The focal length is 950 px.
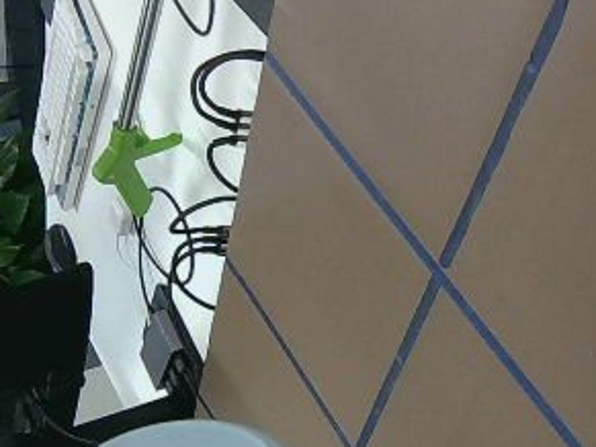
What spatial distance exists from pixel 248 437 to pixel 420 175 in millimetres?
415

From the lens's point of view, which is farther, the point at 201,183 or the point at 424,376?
the point at 201,183

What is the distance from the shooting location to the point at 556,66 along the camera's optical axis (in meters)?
0.49

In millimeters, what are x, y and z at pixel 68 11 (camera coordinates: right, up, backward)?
(-297, 275, -1266)

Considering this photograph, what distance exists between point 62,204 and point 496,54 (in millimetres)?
1181

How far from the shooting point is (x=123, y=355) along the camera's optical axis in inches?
61.80

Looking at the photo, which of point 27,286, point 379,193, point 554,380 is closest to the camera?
point 554,380

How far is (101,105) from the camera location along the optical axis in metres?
1.36

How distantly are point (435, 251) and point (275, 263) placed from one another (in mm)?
235

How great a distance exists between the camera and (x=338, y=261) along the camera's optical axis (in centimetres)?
73.6

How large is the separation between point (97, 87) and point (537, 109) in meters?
0.91

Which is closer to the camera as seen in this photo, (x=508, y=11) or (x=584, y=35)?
(x=584, y=35)

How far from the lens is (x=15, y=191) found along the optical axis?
2978 mm

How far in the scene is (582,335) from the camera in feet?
1.71

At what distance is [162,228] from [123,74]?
0.20 m

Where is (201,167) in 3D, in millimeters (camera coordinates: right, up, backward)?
(-111, 65, -1113)

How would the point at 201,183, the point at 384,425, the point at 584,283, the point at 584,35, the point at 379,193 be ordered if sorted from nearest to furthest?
1. the point at 584,35
2. the point at 584,283
3. the point at 379,193
4. the point at 384,425
5. the point at 201,183

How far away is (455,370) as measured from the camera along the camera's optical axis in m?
0.63

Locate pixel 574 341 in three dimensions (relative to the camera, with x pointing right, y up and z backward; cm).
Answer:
(15.5, -6.6, -52.7)

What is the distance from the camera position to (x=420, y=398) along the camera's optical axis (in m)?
0.68

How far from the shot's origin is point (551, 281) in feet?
1.75

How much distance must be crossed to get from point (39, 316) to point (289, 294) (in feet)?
1.32

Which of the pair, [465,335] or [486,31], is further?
[465,335]
